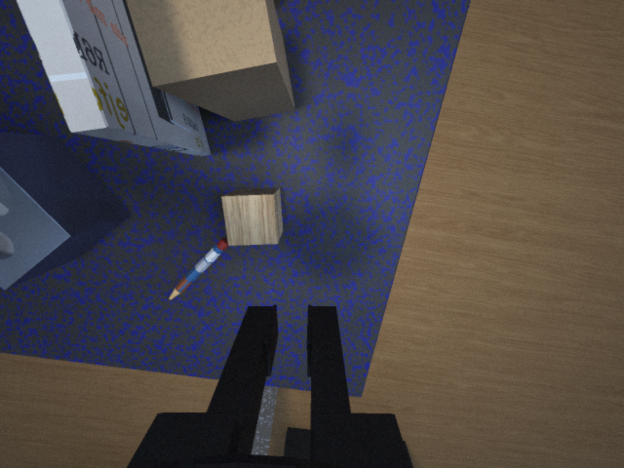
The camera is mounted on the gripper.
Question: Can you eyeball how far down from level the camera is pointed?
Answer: 73°

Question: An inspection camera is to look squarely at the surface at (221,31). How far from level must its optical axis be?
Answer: 90°

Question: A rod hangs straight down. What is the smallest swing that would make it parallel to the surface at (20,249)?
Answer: 90°

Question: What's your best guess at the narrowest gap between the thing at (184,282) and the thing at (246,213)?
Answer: 1.6 cm

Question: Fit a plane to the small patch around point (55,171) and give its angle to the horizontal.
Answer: 90°

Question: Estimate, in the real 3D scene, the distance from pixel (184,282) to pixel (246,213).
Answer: 12.1 cm

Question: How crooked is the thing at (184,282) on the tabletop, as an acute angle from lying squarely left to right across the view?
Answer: 44°

